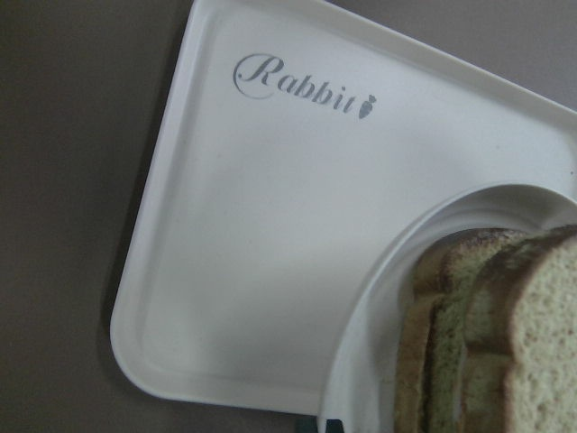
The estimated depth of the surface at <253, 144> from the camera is 8.9 inches.
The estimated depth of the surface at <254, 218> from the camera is 8.9 inches.
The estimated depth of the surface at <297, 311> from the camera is 9.1 inches.
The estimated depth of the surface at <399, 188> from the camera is 10.0 inches.
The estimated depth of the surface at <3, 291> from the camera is 7.5 inches.
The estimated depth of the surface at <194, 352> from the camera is 8.4 inches.
